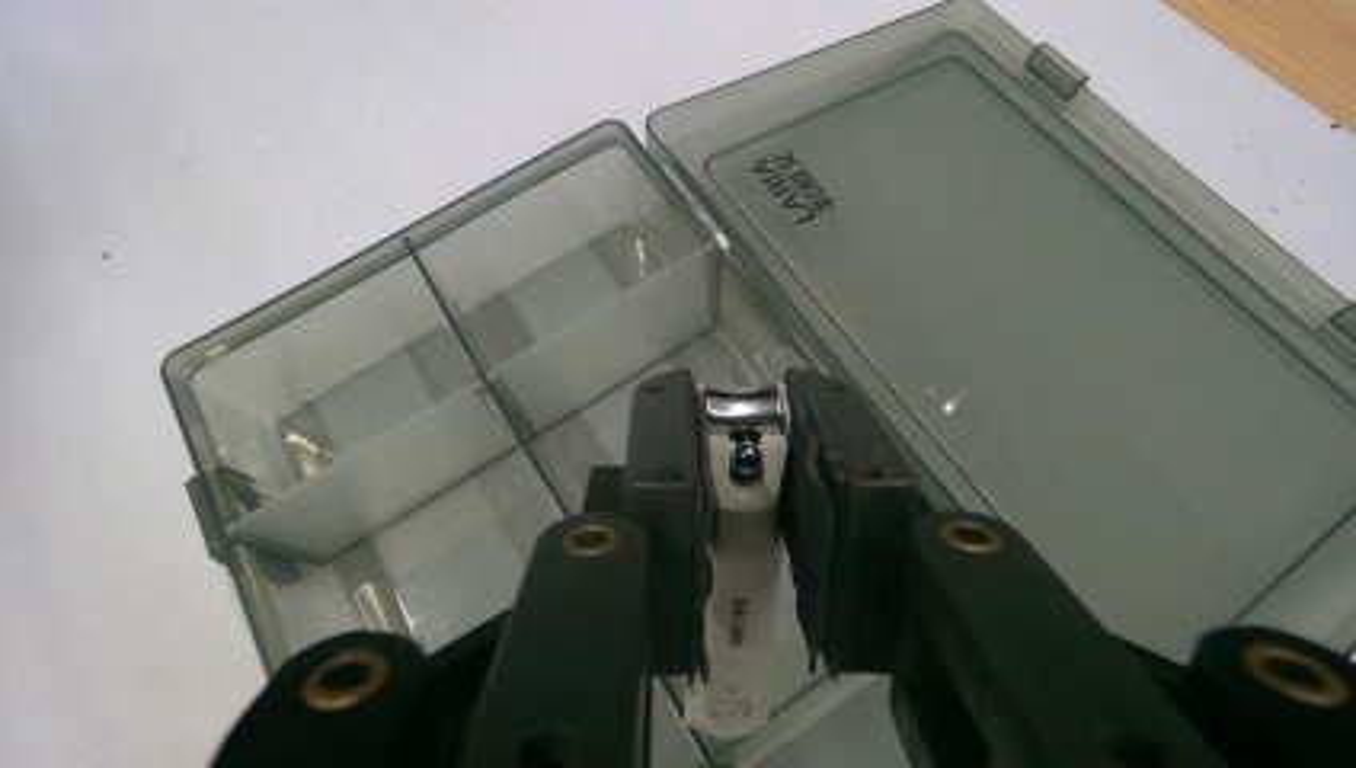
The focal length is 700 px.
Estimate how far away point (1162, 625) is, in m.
0.164
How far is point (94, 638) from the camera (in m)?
0.182
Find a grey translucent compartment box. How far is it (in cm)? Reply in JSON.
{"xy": [897, 219], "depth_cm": 21.0}
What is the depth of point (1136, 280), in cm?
20.0
